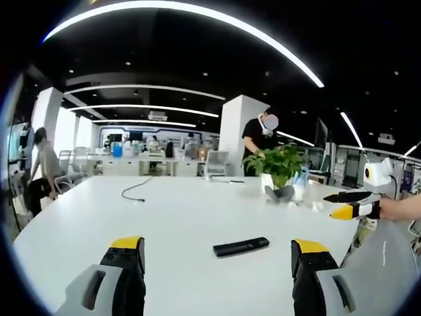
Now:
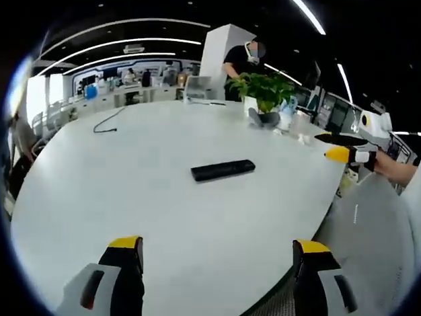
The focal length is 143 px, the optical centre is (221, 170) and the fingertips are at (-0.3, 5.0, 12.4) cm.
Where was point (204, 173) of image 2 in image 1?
[225, 250]
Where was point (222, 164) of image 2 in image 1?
[240, 242]
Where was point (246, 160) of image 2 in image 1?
[261, 237]
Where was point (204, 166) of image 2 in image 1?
[225, 244]
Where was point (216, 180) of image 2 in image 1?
[235, 256]
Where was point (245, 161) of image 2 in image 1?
[261, 238]
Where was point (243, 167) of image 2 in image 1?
[259, 244]
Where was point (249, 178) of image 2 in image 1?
[264, 253]
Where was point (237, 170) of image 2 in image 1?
[253, 246]
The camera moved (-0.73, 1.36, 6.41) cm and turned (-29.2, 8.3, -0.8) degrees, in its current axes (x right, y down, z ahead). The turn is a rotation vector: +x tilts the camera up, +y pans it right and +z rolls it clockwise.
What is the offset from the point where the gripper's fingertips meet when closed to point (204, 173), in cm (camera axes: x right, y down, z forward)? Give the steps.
In image 1: (225, 250)
Lens distortion: too large to triangulate
Estimated depth ~ 28.4 cm
Right of the camera = (x - centre x) * depth / focal length = (204 - 221) * 28.4 / 143 = -3.4 cm
Down from the camera = (y - centre y) * depth / focal length = (173 - 170) * 28.4 / 143 = 0.6 cm
From the fingertips = (right, down, depth) - fingertips = (-3.4, 0.6, 28.4) - (-0.3, 5.0, 12.4) = (-3.1, -4.4, 16.0) cm
Between the fingers? no
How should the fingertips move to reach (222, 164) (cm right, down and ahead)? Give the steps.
In image 1: (240, 242)
Lens distortion: small
Corrected for the turn = (240, 242) rotated by (29.2, -8.3, 0.8) degrees = (217, 164)
Parallax in x = 217 - 222 = -5 px, too small to triangulate
Estimated depth ~ 32.0 cm
Right of the camera = (x - centre x) * depth / focal length = (222 - 221) * 32.0 / 143 = 0.2 cm
Down from the camera = (y - centre y) * depth / focal length = (164 - 170) * 32.0 / 143 = -1.3 cm
From the fingertips = (right, down, depth) - fingertips = (0.2, -1.3, 32.0) - (-0.3, 5.0, 12.4) = (0.5, -6.3, 19.6) cm
Between the fingers? no
